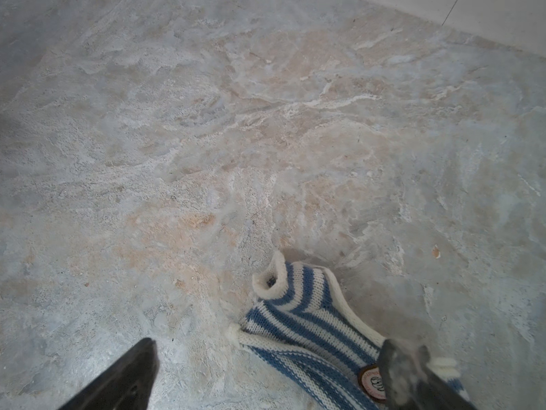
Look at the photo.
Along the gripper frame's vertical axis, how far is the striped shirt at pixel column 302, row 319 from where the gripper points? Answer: 62mm down
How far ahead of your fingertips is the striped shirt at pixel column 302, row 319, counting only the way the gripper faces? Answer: 69mm
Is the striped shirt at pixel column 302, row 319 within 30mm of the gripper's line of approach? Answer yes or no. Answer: no
